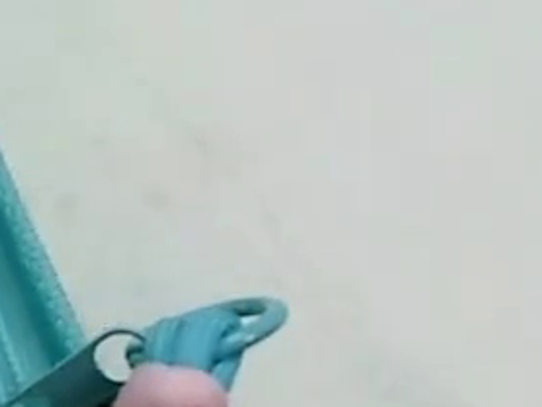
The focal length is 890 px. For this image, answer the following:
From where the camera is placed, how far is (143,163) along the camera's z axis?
1.237 ft

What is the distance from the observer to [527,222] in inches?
15.77

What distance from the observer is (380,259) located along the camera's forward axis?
0.38 metres

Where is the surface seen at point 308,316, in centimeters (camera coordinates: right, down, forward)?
(1.5, 4.5, 35.9)

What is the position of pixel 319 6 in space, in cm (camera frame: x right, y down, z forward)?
(2.2, -9.2, 43.6)

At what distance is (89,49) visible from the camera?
0.40 metres

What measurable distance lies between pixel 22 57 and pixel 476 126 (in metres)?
0.20

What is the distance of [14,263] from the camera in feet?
0.54

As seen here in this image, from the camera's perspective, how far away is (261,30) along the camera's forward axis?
42.3 centimetres

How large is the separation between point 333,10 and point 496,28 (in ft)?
0.26

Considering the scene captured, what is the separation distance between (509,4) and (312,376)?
221mm

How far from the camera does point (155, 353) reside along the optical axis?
13.1 centimetres

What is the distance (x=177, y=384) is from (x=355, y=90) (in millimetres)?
309

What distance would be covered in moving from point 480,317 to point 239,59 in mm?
156

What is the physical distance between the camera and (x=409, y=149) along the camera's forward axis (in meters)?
0.41

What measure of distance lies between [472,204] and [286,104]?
0.303 feet

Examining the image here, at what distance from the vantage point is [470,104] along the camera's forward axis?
42.6cm

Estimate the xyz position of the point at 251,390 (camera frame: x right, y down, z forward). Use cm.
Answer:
(-0.7, 7.2, 33.8)
